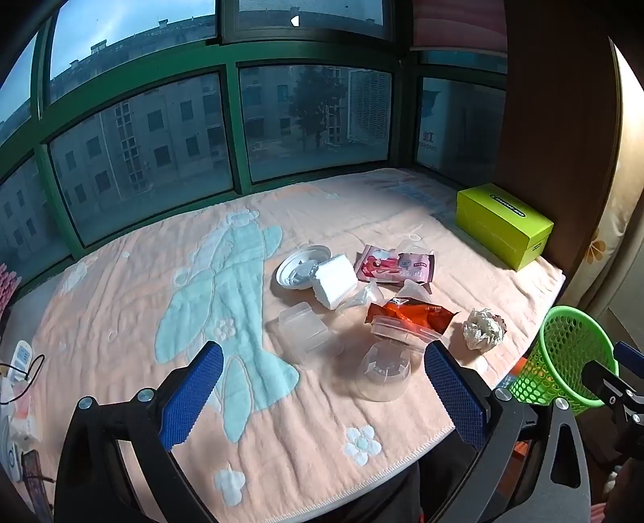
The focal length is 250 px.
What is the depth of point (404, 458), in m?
0.187
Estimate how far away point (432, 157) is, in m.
1.007
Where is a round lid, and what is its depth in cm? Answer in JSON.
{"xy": [296, 271], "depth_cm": 40.7}
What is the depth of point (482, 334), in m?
0.248
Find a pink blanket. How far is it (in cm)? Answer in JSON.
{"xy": [312, 447], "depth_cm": 20.4}
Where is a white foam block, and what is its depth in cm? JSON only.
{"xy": [334, 280], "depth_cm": 32.8}
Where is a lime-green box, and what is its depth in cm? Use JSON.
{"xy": [490, 215], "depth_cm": 41.0}
